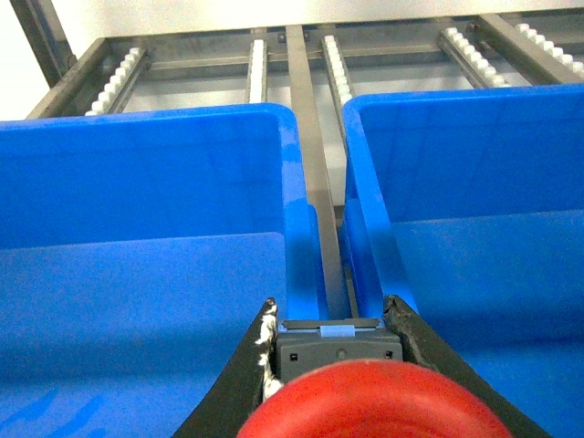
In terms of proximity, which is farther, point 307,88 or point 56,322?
point 307,88

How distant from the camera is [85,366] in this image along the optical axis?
1.102ft

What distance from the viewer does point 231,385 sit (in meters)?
0.068

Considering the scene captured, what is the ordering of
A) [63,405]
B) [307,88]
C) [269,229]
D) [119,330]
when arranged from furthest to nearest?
[307,88], [269,229], [119,330], [63,405]

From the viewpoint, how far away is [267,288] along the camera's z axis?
377 mm

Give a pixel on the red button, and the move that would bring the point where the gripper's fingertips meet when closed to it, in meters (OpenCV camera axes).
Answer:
(366, 407), offset (0.002, 0.006, -0.041)

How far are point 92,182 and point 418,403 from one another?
372 mm

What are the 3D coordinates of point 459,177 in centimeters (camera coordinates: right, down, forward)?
(16.3, -5.5, 37.9)

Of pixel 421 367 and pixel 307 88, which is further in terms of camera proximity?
pixel 307 88

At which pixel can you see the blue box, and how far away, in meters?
(456, 100), 0.316 meters

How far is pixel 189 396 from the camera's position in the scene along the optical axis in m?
0.314

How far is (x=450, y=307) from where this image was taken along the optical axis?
360 mm

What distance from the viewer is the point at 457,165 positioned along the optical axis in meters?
0.367

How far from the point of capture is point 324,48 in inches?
32.40

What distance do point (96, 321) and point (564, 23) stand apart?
1136 millimetres

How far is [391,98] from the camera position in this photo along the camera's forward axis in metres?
0.317

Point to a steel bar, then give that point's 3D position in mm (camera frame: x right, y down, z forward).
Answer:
(316, 182), at (18, -57, 444)

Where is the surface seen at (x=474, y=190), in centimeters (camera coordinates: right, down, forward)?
(18.6, -4.3, 39.5)

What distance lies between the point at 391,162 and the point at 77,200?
31.7 centimetres

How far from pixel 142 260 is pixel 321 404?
38.7 centimetres
